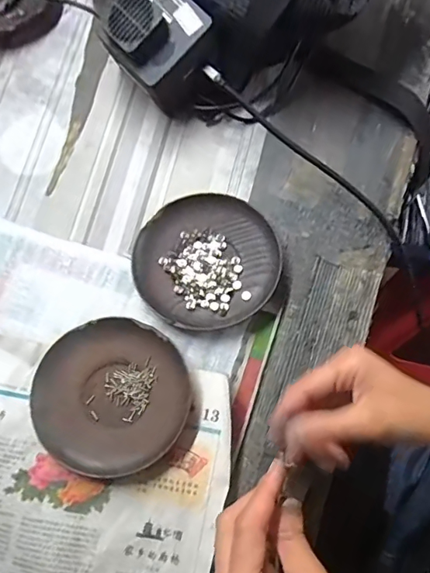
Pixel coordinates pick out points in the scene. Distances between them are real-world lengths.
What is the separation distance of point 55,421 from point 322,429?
20.0 centimetres

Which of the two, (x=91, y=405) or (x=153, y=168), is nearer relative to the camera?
(x=91, y=405)

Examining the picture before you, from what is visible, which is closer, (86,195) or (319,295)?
(319,295)

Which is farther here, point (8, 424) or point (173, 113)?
point (173, 113)

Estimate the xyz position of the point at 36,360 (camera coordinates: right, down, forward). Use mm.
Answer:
(-141, 61, 365)

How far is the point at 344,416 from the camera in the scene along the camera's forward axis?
0.870ft

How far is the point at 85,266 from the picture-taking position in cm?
39.1

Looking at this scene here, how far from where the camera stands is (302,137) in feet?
1.398

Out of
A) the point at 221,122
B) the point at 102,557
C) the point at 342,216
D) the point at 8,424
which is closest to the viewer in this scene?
the point at 102,557

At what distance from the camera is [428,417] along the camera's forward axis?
263mm

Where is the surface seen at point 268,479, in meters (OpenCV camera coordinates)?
(0.033, 0.118, 0.259)

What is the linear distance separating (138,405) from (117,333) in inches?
2.31

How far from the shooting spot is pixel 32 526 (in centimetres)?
31.5

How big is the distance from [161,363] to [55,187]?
19.0cm

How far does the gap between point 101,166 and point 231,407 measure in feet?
0.803

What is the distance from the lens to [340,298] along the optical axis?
1.216ft

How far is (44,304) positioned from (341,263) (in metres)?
0.249

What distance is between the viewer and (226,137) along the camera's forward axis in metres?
0.431

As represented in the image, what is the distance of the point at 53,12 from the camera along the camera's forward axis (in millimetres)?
461

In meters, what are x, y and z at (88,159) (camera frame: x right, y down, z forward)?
(-0.111, -0.109, 0.433)

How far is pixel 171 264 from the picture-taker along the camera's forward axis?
38.0 centimetres

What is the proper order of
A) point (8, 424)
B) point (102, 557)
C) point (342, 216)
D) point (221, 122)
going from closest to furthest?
point (102, 557) → point (8, 424) → point (342, 216) → point (221, 122)

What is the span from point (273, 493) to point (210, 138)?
1.030 ft
